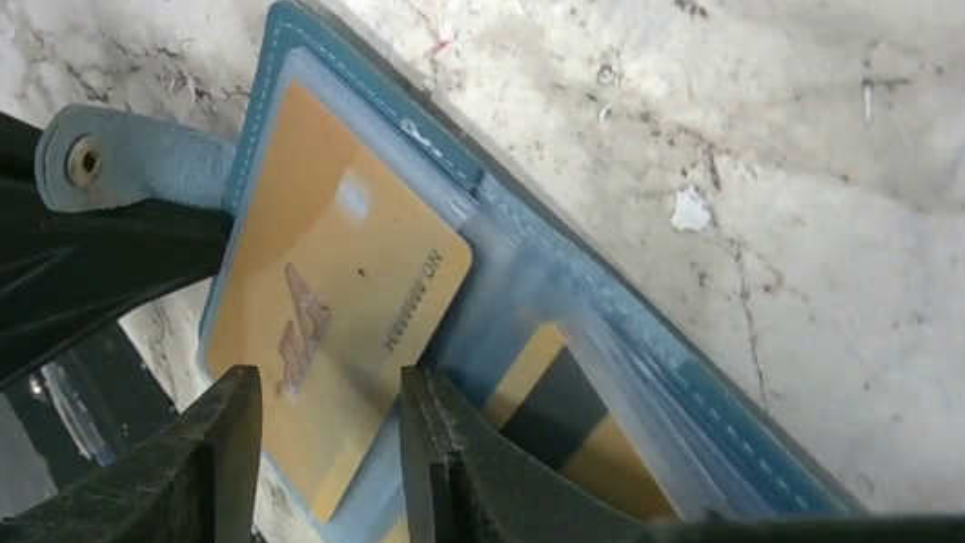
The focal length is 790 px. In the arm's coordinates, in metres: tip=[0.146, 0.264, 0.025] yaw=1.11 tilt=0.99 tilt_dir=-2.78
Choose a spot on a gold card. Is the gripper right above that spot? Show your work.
Gold card: pixel (345, 263)
Where the gripper would land: (374, 366)
Gap right in the picture ≈ -0.008 m
Gap up in the picture ≈ 0.019 m
Picture right, in the arm's axes = (cos(yaw), sin(yaw)) = (cos(1.11), sin(1.11)) = (0.445, 0.896)
Picture up, in the arm's axes = (-sin(yaw), cos(yaw)) = (-0.896, 0.445)
Move = gap right * picture right + gap up * picture up = -0.008 * (0.445, 0.896) + 0.019 * (-0.896, 0.445) = (-0.021, 0.001) m
New position = tip + move = (0.146, 0.264) + (-0.021, 0.001) = (0.125, 0.265) m
Length of the move = sqrt((-0.021)^2 + 0.001^2) = 0.021 m
Lined up (within 0.02 m)? 0.021 >= 0.02, so no
